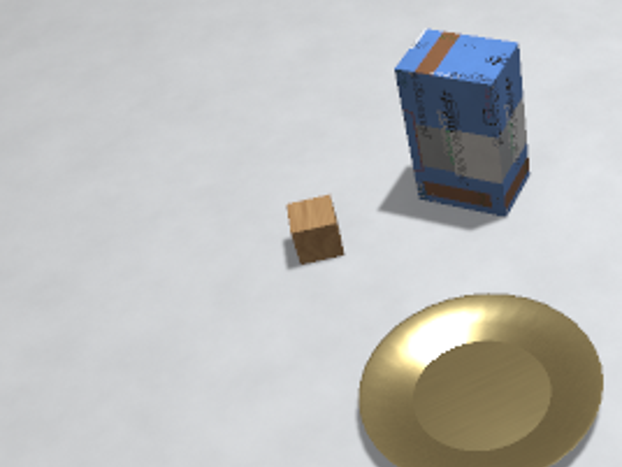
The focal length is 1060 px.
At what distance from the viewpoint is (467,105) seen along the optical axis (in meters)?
1.013

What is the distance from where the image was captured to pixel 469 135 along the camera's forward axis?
1038mm

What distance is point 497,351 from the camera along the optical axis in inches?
37.69

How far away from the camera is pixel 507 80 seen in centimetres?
101.3

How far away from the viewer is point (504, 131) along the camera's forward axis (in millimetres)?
1035

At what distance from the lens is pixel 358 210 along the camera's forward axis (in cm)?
114.7

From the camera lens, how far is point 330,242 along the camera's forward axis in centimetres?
108.7

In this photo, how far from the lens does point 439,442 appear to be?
35.37 inches

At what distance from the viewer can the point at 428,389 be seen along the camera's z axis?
3.097 feet
